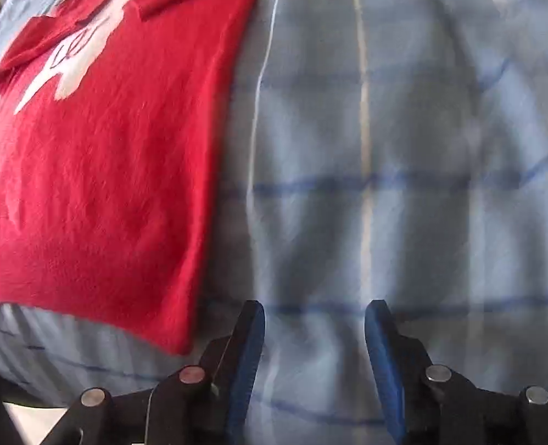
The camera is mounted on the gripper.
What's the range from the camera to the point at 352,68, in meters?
It's 0.144m away.
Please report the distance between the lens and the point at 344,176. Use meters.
It's about 0.131m away.
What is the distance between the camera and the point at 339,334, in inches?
Depth: 5.1in.
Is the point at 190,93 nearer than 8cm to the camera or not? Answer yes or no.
No
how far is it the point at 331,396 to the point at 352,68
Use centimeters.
15.0cm
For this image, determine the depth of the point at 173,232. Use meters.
I'd say 0.154m.
